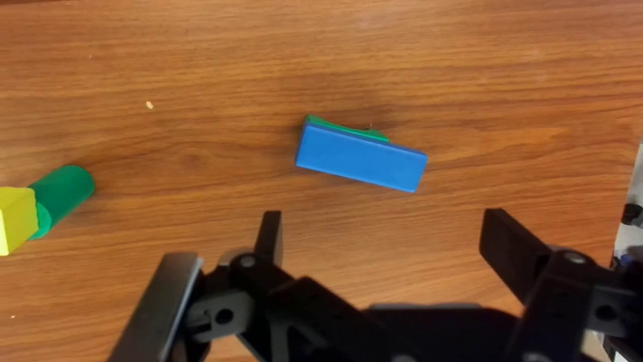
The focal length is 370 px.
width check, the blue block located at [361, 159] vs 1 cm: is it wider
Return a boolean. True
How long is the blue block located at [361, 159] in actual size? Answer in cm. Around 8.7 cm.
